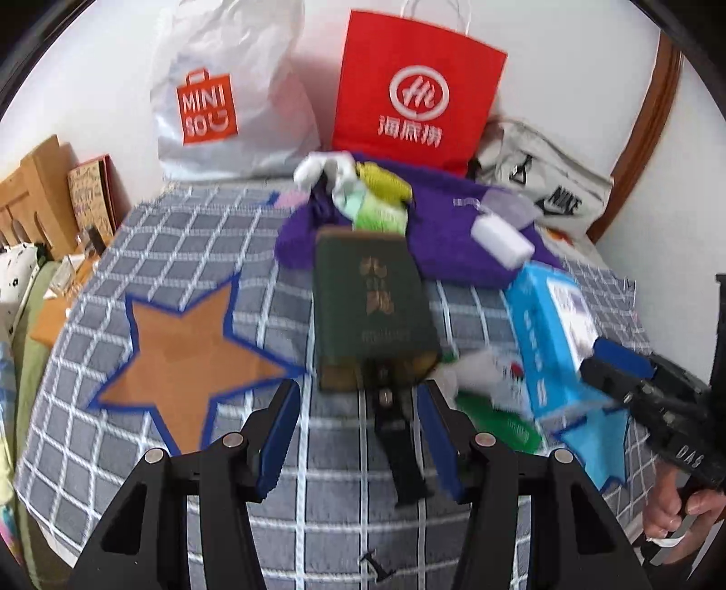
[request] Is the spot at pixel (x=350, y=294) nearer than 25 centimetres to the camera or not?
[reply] Yes.
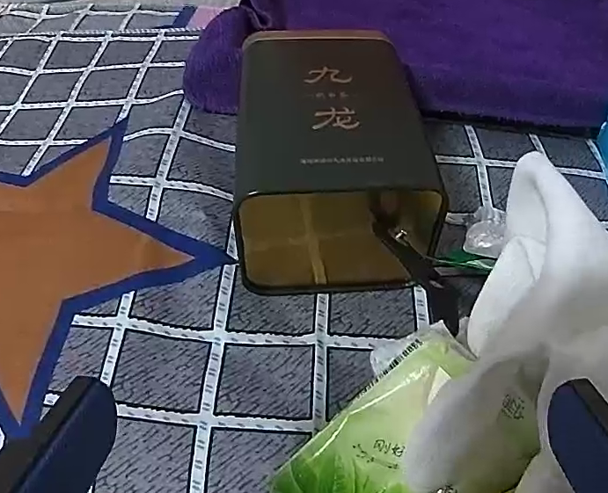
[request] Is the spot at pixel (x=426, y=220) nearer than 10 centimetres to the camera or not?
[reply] No.
